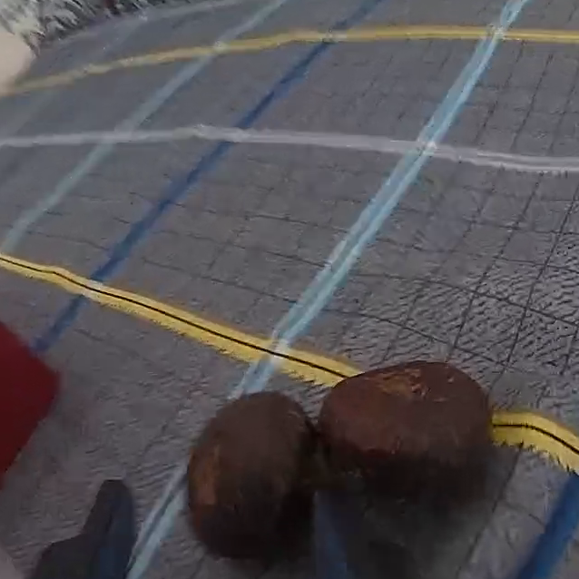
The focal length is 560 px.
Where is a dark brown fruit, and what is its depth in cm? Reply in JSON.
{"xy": [249, 474], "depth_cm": 11.5}
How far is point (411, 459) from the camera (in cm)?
11.0
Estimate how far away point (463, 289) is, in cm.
15.5
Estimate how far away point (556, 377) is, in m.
0.124
